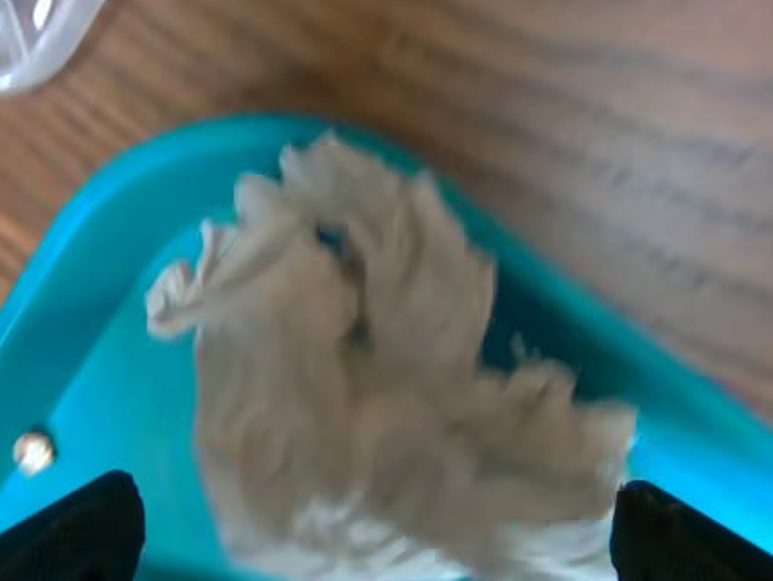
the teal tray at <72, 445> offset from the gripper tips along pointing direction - 3.1 cm
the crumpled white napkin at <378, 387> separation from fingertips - 2.0 cm
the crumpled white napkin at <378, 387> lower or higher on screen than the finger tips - higher
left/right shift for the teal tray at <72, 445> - 6.8 cm left
